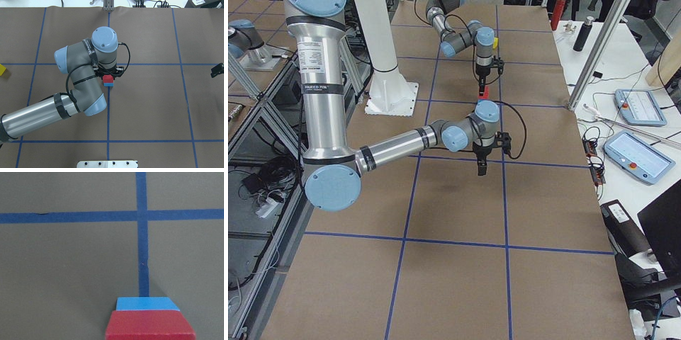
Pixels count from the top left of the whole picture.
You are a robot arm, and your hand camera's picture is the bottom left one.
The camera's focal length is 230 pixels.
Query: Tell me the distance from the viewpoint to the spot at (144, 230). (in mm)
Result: ~225 millimetres
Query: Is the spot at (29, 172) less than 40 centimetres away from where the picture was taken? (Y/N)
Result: Y
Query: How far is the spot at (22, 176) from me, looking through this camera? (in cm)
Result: ~23.0 centimetres
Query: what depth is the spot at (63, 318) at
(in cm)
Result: ~23.4 centimetres
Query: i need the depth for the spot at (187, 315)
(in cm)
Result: ~22.6 centimetres
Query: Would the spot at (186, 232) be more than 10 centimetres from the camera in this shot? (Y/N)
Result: Y
